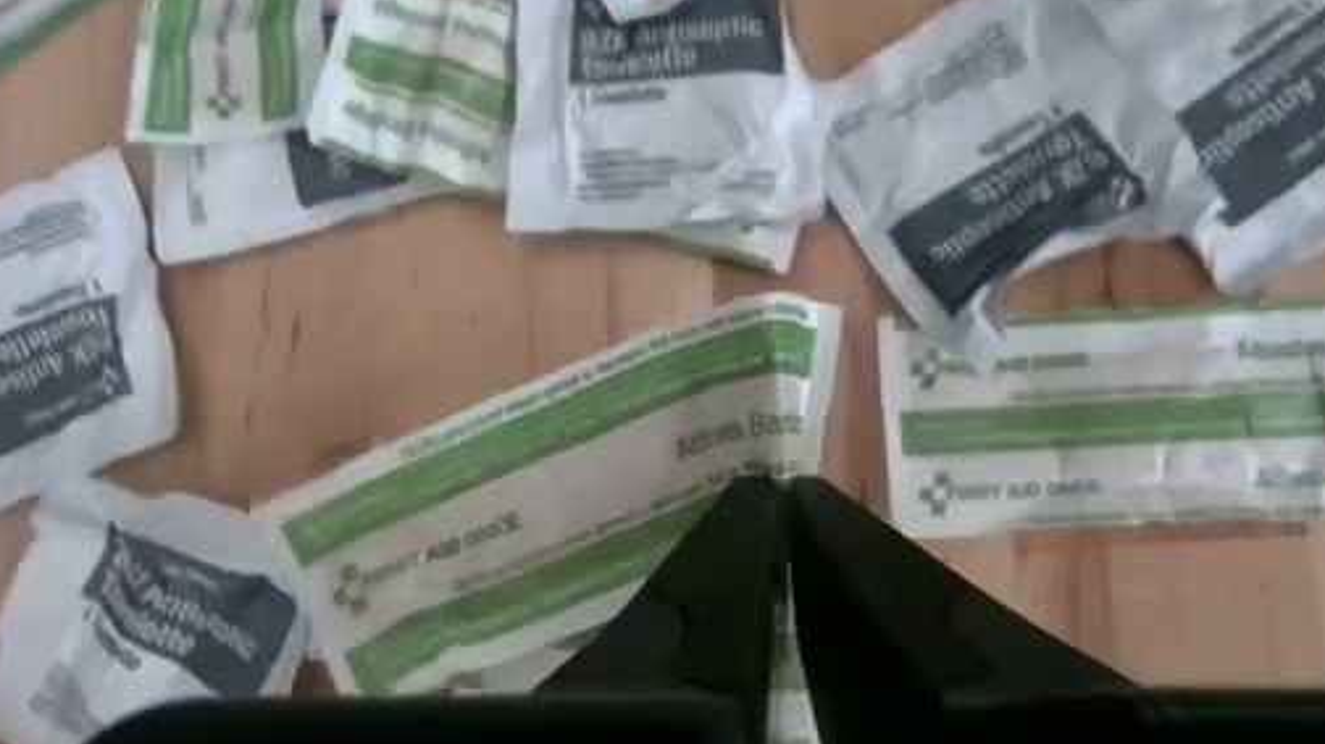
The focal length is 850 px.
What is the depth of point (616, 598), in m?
0.112
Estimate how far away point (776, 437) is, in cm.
11.1
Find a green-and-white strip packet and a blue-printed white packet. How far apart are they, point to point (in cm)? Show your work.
Green-and-white strip packet: at (1302, 411), depth ≈ 12.8 cm
Blue-printed white packet: at (1302, 82), depth ≈ 13.4 cm
Difference in the image plane ≈ 5.2 cm
Depth difference = 13.4 - 12.8 = 0.6 cm
Distance = √(difference in the image plane² + depth difference²) = √(5.2² + 0.6²) = 5.2 cm
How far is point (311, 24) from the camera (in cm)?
15.2
